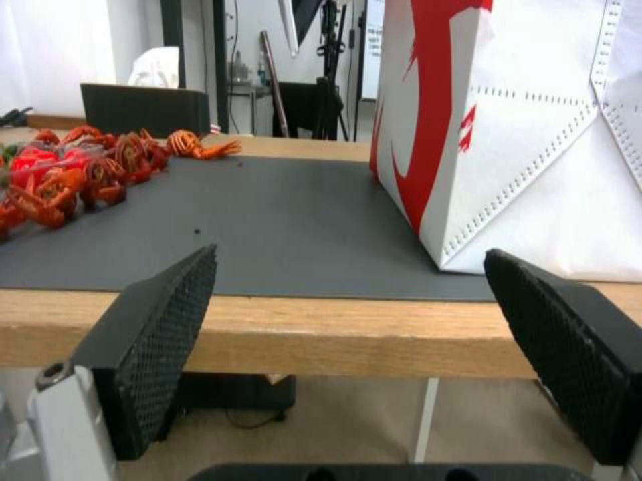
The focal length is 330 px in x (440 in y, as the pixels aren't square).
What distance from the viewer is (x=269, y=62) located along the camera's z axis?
2.612 meters

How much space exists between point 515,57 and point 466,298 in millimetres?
115

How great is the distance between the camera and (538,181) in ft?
0.711

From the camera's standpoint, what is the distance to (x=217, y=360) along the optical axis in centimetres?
17.6

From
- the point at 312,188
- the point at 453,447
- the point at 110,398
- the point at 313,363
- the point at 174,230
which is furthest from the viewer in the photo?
the point at 453,447

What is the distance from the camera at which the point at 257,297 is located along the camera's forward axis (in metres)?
0.199

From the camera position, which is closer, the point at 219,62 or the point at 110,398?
the point at 110,398

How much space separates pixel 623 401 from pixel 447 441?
46.68 inches

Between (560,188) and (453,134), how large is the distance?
78mm

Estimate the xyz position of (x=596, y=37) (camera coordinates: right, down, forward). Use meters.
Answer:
(0.167, -0.095, 0.198)

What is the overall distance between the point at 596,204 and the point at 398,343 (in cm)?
16.6

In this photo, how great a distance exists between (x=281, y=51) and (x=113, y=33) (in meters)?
2.144

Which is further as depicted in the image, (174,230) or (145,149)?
(145,149)

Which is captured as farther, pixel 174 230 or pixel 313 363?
pixel 174 230

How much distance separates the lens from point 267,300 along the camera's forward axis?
7.74 inches

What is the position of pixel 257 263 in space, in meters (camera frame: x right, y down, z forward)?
(-0.048, 0.011, 0.236)

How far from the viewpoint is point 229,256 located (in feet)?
0.806

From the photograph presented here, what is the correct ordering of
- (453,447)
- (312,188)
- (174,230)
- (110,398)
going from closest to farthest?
(110,398) < (174,230) < (312,188) < (453,447)

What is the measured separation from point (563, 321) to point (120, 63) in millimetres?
952

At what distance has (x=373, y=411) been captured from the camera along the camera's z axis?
122.0 centimetres

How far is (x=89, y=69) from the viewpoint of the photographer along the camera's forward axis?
72.4 centimetres

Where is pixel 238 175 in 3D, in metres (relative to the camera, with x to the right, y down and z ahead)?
(-0.119, -0.071, 0.454)

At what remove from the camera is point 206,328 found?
173 millimetres
